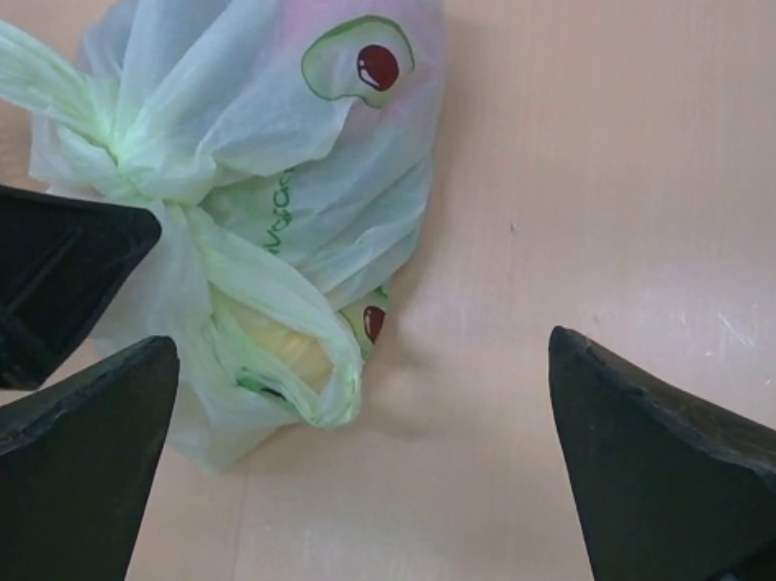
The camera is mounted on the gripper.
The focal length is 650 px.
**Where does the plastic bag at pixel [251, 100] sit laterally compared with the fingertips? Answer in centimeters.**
5.3 cm to the left or so.

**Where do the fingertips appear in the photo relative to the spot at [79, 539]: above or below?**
The fingertips appear above the spot at [79, 539] in the photo.

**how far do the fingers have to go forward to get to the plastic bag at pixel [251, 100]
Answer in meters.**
Looks like 0.161 m.

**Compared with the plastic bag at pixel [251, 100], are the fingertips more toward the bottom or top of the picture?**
The fingertips are closer to the bottom edge than the plastic bag at pixel [251, 100].

